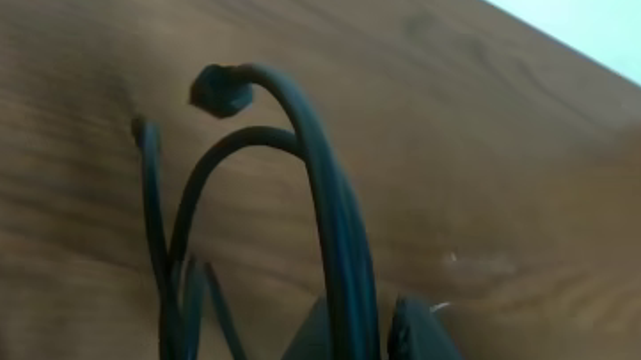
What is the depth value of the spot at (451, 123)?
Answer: That's 0.510 m.
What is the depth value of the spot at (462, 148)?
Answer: That's 0.508 m.
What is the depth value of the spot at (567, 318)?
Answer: That's 0.511 m.
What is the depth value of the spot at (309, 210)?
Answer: That's 0.390 m.
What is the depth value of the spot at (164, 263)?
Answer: That's 0.317 m.
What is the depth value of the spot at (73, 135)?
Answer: That's 0.318 m.
